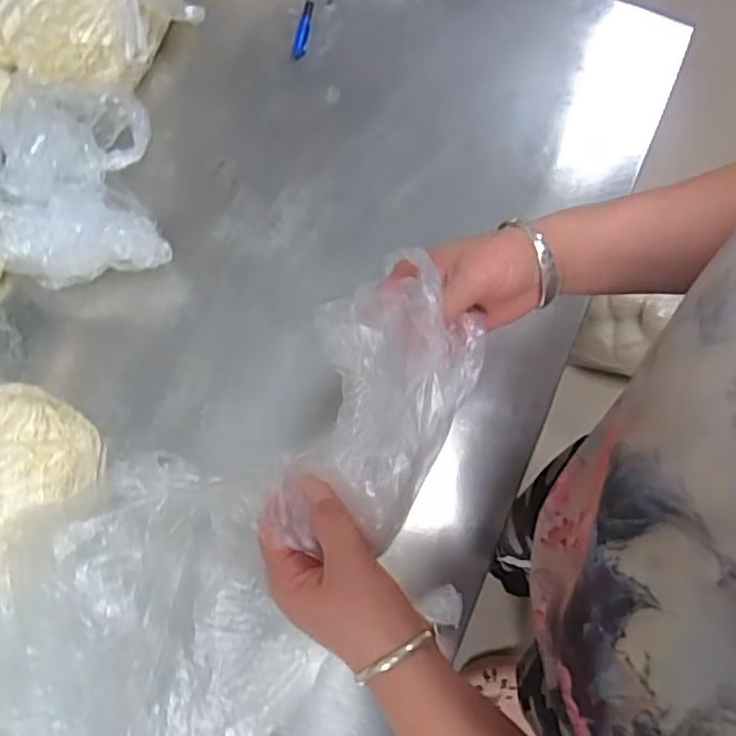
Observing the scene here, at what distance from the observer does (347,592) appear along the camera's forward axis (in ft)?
1.17

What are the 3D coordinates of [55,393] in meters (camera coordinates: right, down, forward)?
(-0.292, 0.027, 0.635)

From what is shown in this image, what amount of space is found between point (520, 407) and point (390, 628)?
340mm

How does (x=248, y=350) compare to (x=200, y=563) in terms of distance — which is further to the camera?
(x=248, y=350)

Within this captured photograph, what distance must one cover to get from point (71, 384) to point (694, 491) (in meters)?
0.56

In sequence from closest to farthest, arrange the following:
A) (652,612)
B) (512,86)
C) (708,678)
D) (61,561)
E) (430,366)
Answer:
(708,678), (652,612), (430,366), (61,561), (512,86)

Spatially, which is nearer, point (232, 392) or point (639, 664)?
point (639, 664)

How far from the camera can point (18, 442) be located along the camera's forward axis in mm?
559

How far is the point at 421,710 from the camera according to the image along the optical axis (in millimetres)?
332

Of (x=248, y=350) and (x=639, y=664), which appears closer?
(x=639, y=664)

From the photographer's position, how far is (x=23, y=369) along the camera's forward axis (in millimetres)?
644

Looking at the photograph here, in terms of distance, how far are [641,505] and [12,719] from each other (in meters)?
0.49

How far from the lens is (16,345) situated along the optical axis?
0.66 meters

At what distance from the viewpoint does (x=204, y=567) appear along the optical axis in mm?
495

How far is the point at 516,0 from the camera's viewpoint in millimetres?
778

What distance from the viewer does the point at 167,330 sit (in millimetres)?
664

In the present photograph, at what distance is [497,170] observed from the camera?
0.73 metres

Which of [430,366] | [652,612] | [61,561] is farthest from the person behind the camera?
[61,561]

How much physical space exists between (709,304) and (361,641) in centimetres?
23.2

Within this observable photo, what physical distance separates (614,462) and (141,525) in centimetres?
34.4

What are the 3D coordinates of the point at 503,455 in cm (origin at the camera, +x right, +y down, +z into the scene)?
(13.1, 8.8, 65.2)

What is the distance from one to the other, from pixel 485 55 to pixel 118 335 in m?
0.48

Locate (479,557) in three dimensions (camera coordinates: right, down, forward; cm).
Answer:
(10.8, 18.6, 64.4)
